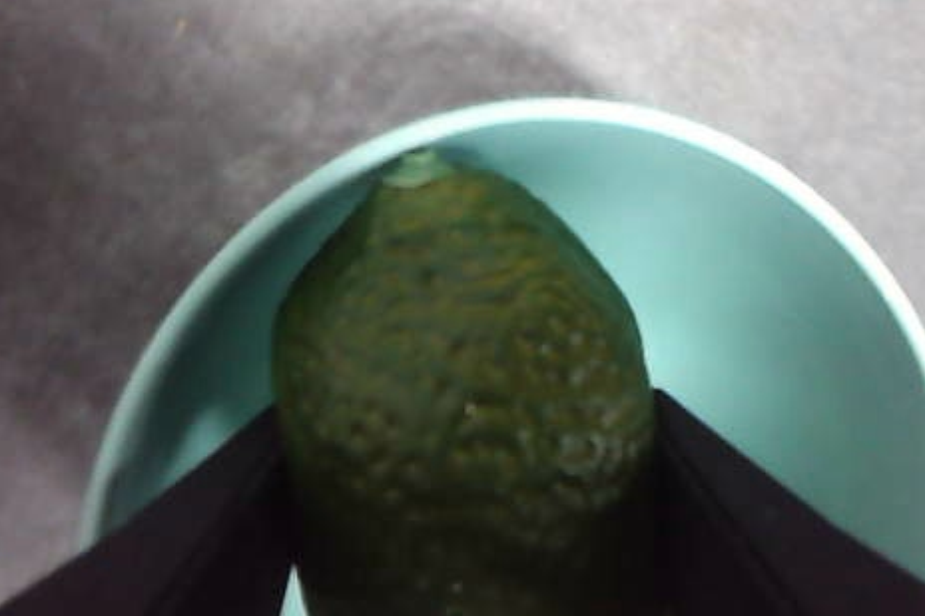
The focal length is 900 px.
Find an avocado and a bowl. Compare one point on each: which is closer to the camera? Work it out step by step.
Avocado: at (459, 379), depth ≈ 10.0 cm
Bowl: at (778, 325), depth ≈ 14.9 cm
Compare the depths: 10.0 < 14.9
Closer to the camera: avocado
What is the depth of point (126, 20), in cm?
16.6
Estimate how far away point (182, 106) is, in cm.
16.7
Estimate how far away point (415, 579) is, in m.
0.102
